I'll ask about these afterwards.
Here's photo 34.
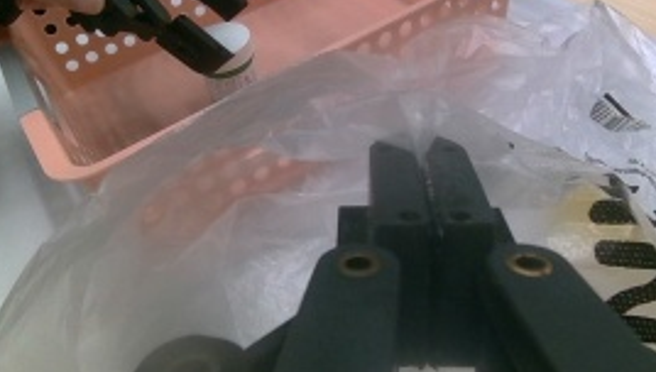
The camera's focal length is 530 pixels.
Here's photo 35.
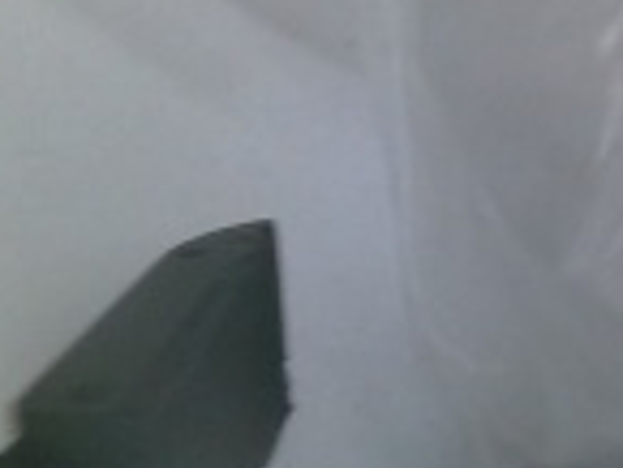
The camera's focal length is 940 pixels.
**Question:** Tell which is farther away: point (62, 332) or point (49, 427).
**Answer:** Point (62, 332)

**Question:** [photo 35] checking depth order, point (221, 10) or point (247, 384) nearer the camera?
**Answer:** Point (247, 384)

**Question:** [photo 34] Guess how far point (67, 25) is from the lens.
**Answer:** About 38.2 centimetres

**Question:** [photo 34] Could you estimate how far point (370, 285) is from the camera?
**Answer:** About 6.7 centimetres

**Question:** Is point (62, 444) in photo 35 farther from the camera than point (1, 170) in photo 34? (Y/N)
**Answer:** N

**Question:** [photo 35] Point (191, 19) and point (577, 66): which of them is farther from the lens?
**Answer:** Point (191, 19)

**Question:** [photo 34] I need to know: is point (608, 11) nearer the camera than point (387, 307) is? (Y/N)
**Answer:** N

